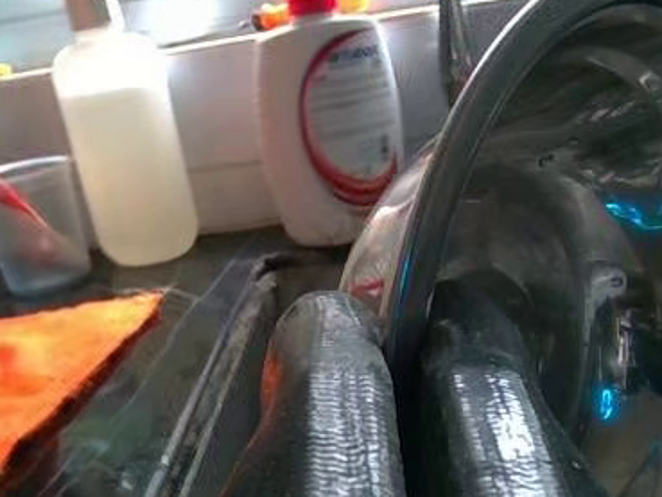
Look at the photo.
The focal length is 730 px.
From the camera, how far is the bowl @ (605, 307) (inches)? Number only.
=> 6.9
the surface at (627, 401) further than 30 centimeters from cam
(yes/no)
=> no
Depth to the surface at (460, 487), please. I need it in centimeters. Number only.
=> 6.2
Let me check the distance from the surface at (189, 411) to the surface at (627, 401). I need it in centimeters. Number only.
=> 17.4
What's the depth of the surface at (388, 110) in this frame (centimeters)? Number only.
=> 43.9
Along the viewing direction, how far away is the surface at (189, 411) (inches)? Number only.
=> 11.2
